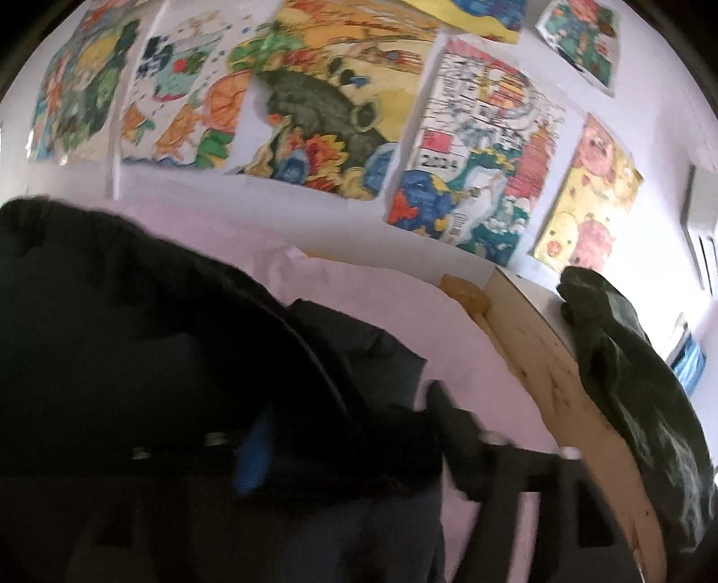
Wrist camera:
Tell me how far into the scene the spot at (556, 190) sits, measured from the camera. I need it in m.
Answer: ~0.413 meters
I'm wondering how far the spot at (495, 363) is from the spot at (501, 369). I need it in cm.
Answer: ~0.9 centimeters
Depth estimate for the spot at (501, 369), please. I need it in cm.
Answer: ~26.3 centimeters
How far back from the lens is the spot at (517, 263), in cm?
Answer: ~50.2 centimeters
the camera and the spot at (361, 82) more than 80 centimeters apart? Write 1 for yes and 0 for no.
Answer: 0
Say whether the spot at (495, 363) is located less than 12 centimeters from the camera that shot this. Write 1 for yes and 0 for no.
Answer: 0
